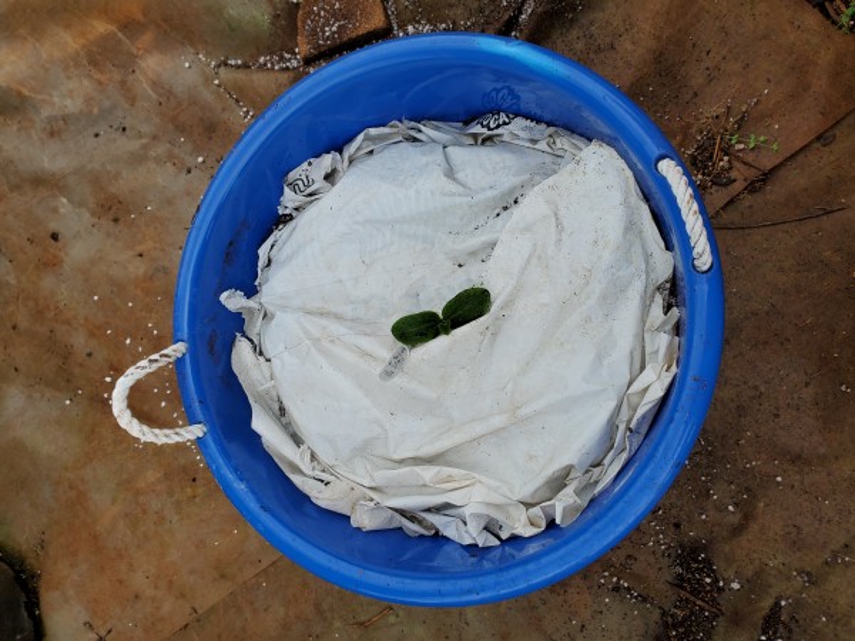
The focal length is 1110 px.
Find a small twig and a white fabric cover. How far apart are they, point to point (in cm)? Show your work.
Small twig: pixel (781, 222), depth ≈ 106.0 cm
White fabric cover: pixel (479, 379), depth ≈ 91.8 cm
Gap across the image ≈ 32.8 cm
Depth gap = 106.0 - 91.8 = 14.2 cm
Distance = √(gap across the image² + depth gap²) = √(32.8² + 14.2²) = 35.7 cm
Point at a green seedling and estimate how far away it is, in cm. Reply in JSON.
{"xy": [445, 322], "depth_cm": 89.8}
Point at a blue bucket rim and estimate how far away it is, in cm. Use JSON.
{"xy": [623, 490], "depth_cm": 87.5}
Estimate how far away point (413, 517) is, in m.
0.964
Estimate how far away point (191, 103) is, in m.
1.116
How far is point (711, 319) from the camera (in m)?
0.871
